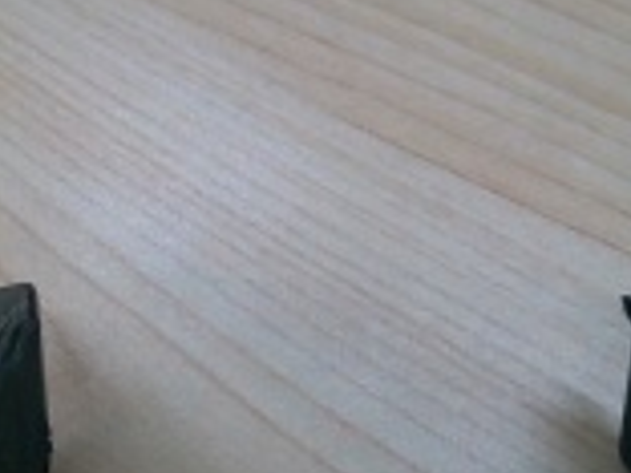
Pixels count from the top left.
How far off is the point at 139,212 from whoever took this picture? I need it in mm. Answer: About 123 mm.
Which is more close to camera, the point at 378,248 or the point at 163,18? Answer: The point at 378,248.
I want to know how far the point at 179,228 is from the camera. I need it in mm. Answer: About 122 mm.
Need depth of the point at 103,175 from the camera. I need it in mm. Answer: About 126 mm.
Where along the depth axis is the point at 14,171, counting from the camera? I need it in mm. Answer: About 126 mm.
